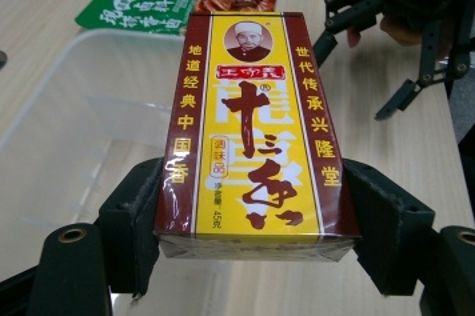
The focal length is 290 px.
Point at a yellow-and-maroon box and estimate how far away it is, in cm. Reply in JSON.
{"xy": [255, 203], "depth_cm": 7.8}
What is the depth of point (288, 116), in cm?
9.5
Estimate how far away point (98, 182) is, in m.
0.256
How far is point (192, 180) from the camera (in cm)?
8.2
